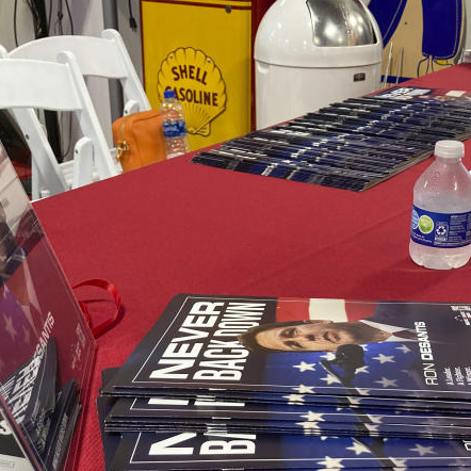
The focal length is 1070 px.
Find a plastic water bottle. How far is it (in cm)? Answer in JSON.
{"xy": [443, 210], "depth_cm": 140.8}
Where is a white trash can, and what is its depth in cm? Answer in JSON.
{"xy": [314, 52], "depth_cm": 317.0}
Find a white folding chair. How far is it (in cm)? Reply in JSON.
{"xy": [86, 60], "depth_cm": 244.5}
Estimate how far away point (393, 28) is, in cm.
389.8
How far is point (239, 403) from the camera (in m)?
1.09
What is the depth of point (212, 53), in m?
3.67
